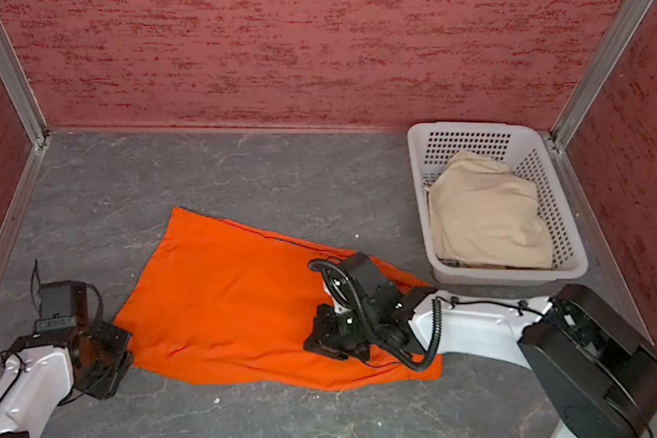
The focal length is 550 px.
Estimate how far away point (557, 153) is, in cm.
126.5
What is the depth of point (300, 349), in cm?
89.7
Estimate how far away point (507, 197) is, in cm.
103.8
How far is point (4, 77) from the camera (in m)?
1.125
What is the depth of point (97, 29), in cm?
106.9
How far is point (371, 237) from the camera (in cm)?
106.5
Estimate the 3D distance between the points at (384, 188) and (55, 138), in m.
0.741
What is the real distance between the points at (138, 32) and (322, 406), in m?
0.761
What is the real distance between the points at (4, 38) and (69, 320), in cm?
64.7
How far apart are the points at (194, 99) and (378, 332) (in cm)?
69.7
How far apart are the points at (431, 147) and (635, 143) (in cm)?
36.9
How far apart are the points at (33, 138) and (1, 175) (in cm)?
16.1
